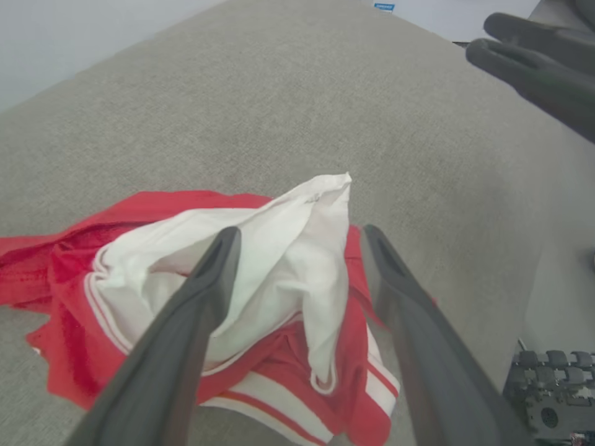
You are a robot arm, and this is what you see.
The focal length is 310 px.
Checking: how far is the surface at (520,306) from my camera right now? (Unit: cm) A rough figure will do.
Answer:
Around 24cm.
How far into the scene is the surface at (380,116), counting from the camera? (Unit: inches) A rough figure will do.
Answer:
Depth: 12in.
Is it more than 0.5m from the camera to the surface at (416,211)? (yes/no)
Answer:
No.
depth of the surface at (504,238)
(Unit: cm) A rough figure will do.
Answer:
Somewhere near 27cm.
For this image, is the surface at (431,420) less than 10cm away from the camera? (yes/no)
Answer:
Yes.
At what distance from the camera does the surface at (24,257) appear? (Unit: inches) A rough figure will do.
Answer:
I'd estimate 6in.
